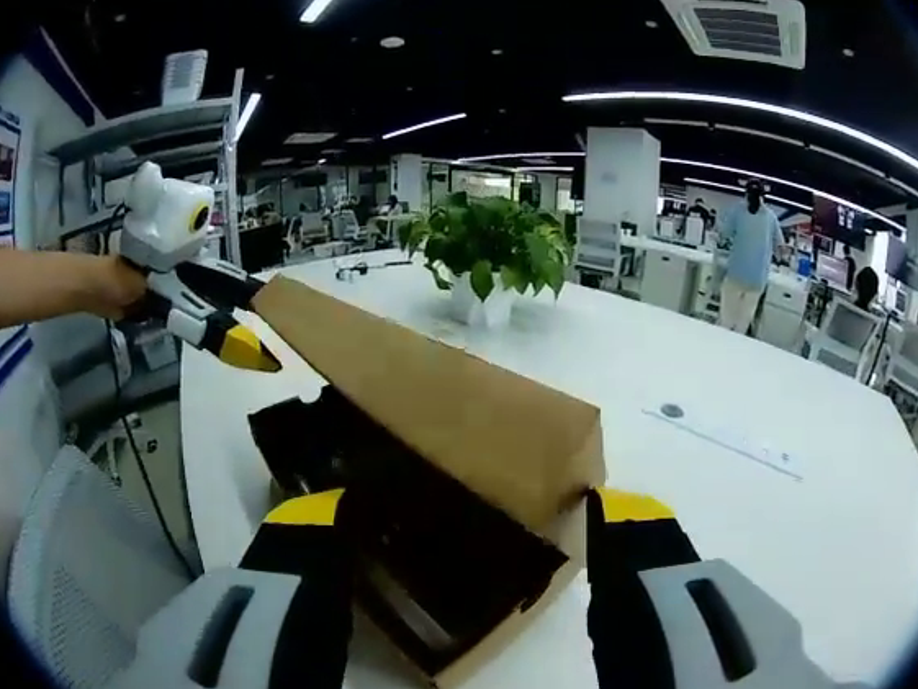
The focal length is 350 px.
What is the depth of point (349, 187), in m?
6.076
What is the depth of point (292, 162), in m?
5.493
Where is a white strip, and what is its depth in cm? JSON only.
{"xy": [645, 95], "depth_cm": 280.0}
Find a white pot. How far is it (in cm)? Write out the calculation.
Location: (491, 315)
Edge pixels: (453, 296), (513, 303)
Span in the image = √((513 - 453)² + (303 - 296)²) = 60 px
True span ≈ 13.8 cm
Distance = focal length · true span / span in the image = 350 · 13.8 / 60 = 80.5 cm
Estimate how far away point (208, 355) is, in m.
0.598
